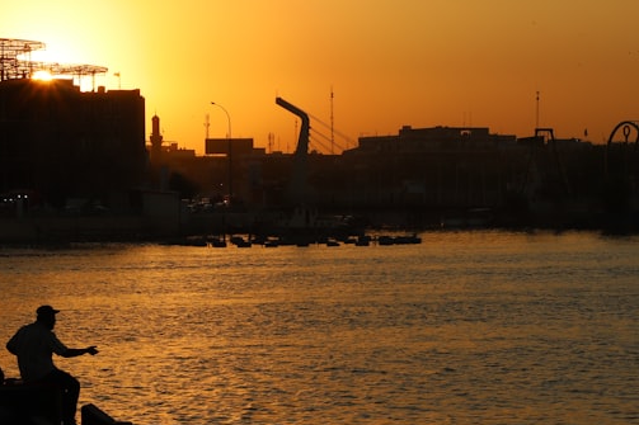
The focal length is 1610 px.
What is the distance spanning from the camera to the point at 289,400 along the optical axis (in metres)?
37.0

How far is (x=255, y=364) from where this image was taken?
46917mm

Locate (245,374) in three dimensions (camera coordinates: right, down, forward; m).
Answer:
(-2.00, 4.41, 43.73)

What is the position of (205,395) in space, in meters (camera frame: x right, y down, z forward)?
(-2.73, 4.36, 38.44)

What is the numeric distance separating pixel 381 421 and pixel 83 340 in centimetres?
2719

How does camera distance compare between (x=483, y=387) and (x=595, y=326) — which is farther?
(x=595, y=326)

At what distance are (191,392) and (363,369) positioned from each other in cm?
709

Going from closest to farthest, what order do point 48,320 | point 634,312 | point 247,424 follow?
1. point 48,320
2. point 247,424
3. point 634,312

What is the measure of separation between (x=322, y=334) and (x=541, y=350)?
11.1 meters

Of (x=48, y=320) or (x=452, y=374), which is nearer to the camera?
(x=48, y=320)

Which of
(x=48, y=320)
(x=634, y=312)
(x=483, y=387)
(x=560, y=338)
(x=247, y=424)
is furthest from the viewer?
(x=634, y=312)

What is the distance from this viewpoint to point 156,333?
60592 mm

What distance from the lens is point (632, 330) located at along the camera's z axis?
58.5 m

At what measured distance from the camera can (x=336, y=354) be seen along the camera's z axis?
50.1 meters

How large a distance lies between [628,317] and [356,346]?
1691 centimetres

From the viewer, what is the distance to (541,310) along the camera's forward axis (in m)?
71.3

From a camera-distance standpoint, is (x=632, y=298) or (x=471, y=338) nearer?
(x=471, y=338)

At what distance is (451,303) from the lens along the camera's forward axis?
77.2 metres

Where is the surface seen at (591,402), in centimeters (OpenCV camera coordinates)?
(604, 424, 3553)

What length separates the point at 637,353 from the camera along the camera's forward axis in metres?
49.0

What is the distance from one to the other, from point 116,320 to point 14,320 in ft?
13.7

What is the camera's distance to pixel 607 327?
60.1 m

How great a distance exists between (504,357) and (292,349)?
7.69 meters
